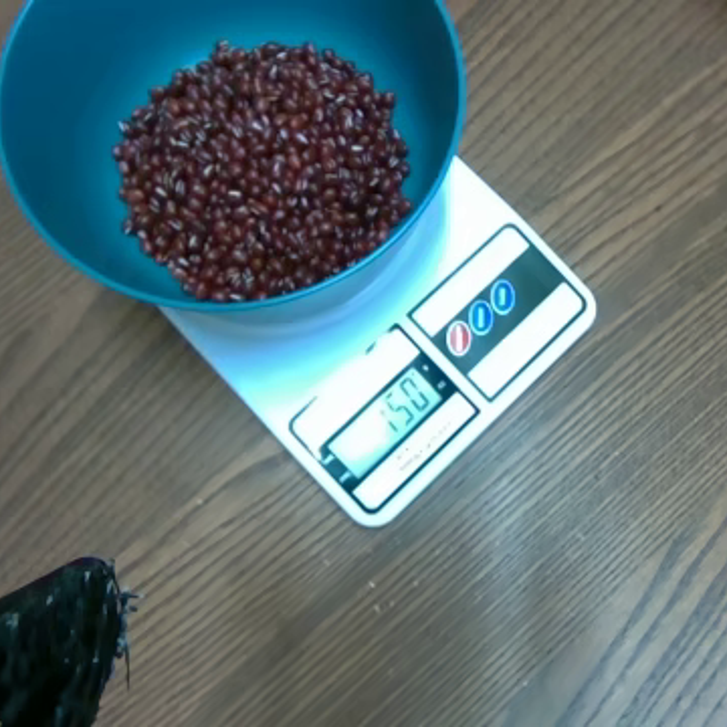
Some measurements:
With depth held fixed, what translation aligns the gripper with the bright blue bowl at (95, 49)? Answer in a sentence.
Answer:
In the plane normal to the approach direction, the tool must move to align with the bright blue bowl at (95, 49) by 0.141 m to the left and 0.071 m up.
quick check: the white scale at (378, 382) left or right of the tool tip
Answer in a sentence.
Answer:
To grasp the white scale at (378, 382), the jaws have to slide left.
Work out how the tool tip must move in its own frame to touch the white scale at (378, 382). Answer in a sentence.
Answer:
The TCP reaches the white scale at (378, 382) after a tool-frame translation of 0.027 m to the left, 0.065 m down and 0.192 m forward.
